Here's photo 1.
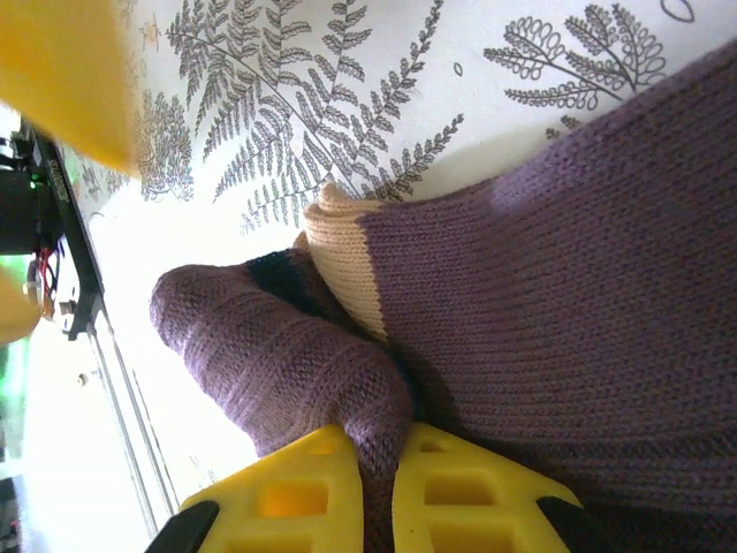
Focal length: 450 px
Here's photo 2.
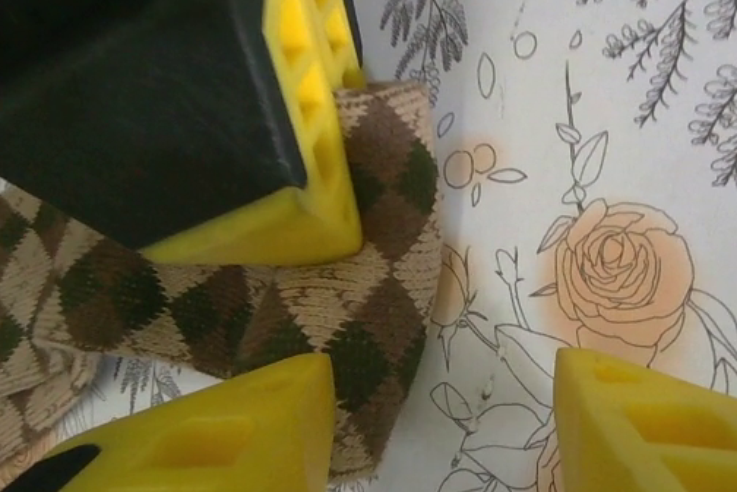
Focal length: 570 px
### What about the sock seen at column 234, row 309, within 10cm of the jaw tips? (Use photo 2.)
Yes

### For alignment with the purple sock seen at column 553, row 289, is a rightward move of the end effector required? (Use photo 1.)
Yes

